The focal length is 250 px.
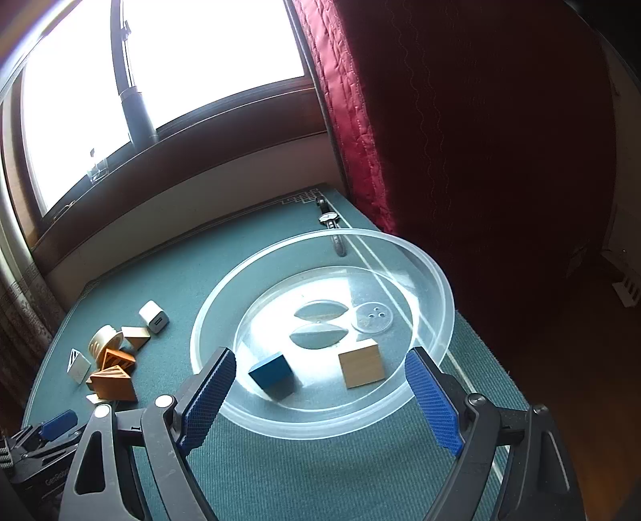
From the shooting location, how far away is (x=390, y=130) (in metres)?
0.263

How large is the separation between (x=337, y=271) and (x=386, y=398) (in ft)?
0.571

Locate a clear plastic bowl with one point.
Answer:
[400,400]

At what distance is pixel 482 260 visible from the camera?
386mm

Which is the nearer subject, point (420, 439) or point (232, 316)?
point (420, 439)

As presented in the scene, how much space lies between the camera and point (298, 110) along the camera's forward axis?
436 millimetres

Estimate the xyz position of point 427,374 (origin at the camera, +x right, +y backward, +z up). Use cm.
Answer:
(4.2, -8.8, -3.7)

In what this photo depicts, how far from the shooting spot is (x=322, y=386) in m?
0.174

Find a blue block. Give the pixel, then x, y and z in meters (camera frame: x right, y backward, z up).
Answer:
[272, 374], at (-0.038, -0.177, -0.071)

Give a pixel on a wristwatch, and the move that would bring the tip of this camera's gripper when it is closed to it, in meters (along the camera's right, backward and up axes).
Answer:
(330, 218), offset (0.012, -0.244, 0.134)

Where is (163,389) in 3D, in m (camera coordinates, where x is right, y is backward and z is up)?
(-0.160, -0.194, -0.108)

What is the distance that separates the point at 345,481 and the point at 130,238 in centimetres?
66.9

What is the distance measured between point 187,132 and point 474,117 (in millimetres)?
533

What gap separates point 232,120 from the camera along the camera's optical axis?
0.412m

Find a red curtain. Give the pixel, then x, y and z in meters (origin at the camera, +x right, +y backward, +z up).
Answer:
(360, 140), at (0.055, -0.310, 0.203)

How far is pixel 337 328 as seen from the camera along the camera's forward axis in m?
0.213

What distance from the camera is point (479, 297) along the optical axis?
437 mm

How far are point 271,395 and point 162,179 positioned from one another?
0.523 meters

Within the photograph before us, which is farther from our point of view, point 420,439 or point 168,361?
point 168,361

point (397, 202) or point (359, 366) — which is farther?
point (397, 202)

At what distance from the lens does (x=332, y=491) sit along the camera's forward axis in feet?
0.364

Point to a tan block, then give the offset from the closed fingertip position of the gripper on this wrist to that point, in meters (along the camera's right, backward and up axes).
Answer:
(362, 366), offset (0.028, -0.039, -0.025)
